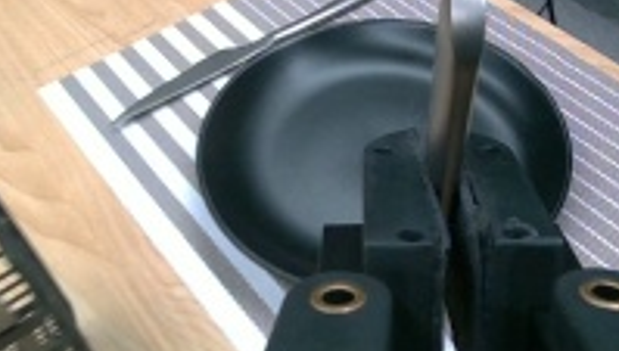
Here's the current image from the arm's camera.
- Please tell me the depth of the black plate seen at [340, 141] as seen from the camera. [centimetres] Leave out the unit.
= 41.0
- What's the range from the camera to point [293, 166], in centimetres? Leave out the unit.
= 40.0
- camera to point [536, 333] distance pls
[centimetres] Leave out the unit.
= 7.4
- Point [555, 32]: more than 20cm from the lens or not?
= Yes
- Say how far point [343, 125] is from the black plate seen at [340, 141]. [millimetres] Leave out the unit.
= 12
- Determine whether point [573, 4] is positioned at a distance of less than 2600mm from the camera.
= Yes
